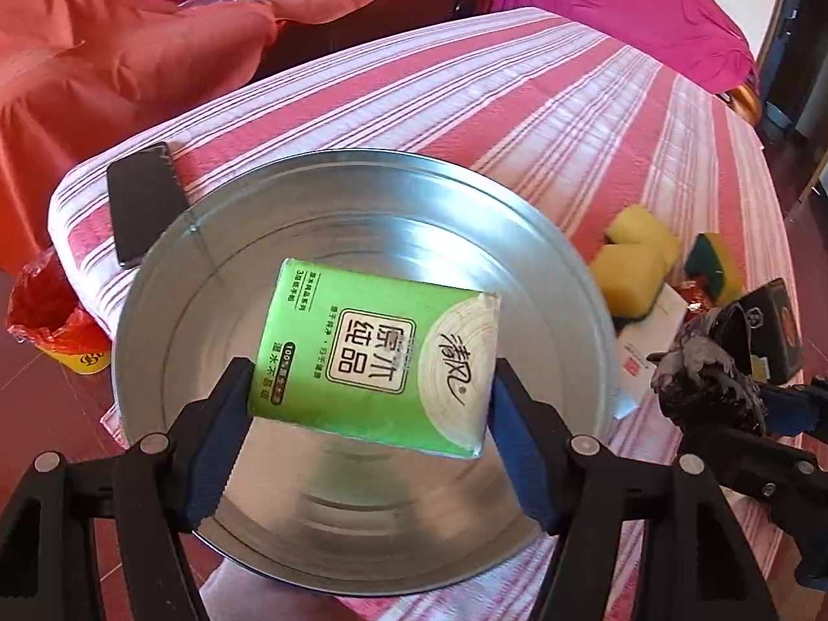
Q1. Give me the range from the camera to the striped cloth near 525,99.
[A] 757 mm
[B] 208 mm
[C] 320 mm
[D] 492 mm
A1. D

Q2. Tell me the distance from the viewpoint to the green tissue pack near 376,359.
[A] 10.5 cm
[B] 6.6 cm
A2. A

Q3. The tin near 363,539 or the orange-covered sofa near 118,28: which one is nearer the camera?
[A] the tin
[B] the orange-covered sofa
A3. A

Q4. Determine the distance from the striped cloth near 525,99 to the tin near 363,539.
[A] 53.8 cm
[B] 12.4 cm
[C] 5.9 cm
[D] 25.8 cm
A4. A

